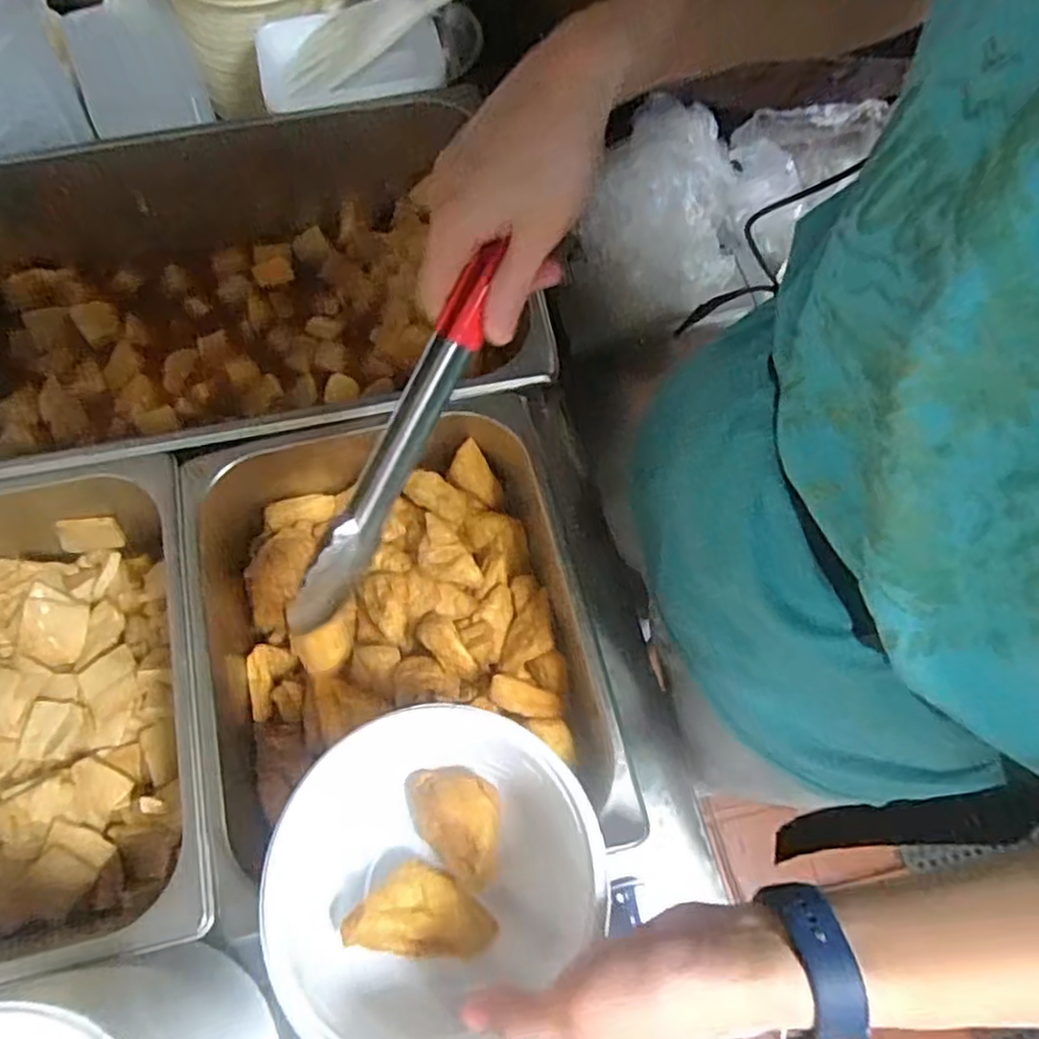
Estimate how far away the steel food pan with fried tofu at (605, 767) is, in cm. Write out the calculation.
Opposite edges: (521, 404), (620, 852)
True size ≈ 33.4 cm
Size in the image = √((620 - 521)² + (852 - 404)²) = 459 px
Focal length ≈ 720 px
Distance from the camera = focal length × true size / size in the image = 720 × 33.4 / 459 = 52.4 cm
